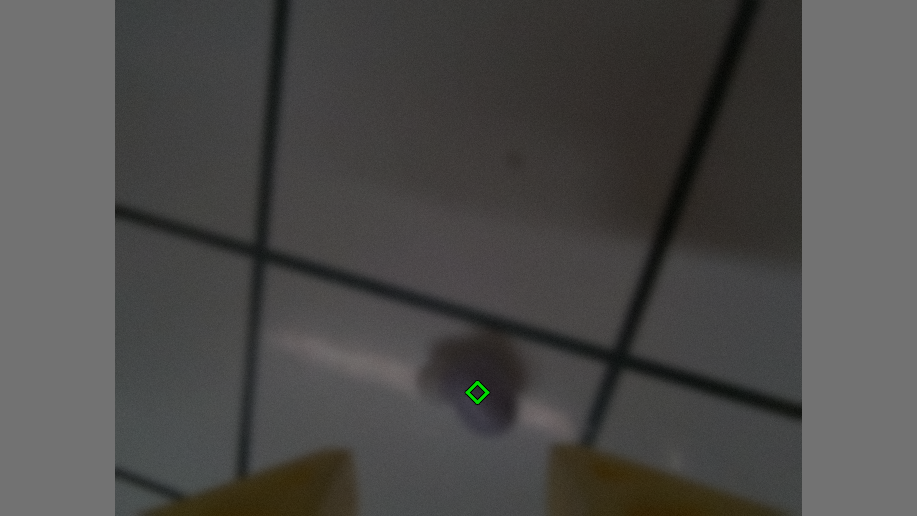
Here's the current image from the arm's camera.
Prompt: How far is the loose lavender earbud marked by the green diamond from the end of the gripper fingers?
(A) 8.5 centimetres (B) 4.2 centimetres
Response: (B) 4.2 centimetres

